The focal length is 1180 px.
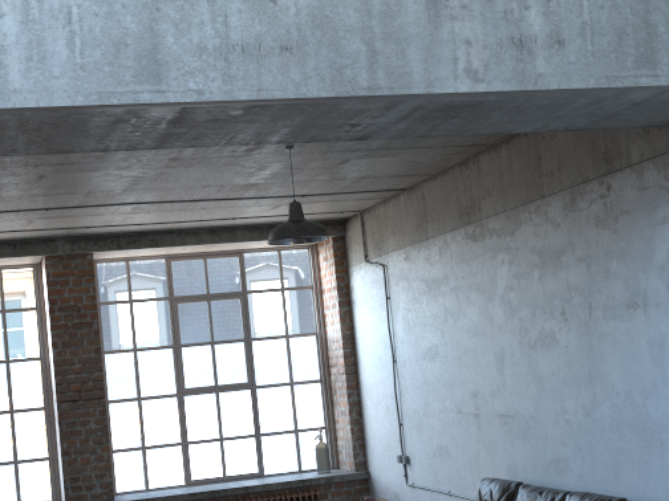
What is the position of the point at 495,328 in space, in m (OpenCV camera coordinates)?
(1.42, 0.69, 10.38)

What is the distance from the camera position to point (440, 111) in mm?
6304

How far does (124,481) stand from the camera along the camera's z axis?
14.1 m

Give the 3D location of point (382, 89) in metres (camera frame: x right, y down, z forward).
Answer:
(0.23, -0.78, 5.77)

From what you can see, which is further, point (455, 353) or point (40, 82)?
point (455, 353)

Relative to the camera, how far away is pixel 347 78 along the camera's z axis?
572 cm

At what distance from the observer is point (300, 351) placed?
48.9 feet

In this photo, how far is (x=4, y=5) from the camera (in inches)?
209

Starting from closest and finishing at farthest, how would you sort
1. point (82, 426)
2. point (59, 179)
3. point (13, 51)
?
point (13, 51) < point (59, 179) < point (82, 426)

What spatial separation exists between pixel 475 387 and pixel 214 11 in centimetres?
611

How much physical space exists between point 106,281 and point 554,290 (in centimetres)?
675

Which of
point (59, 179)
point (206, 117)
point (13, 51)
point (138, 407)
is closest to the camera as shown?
point (13, 51)

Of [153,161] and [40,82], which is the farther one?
[153,161]

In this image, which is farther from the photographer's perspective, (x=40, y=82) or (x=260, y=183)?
(x=260, y=183)

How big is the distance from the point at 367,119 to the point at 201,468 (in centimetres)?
892

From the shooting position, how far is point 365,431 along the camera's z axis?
1411cm

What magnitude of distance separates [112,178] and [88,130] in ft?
13.5

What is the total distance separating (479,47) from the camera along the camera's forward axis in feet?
19.5

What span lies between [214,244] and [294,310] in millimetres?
1613

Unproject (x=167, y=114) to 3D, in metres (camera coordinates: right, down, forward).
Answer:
(-0.81, -0.66, 5.70)

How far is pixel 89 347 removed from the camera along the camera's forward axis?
13397 millimetres

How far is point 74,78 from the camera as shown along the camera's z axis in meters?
5.35

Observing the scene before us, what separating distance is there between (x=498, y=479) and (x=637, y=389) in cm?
210
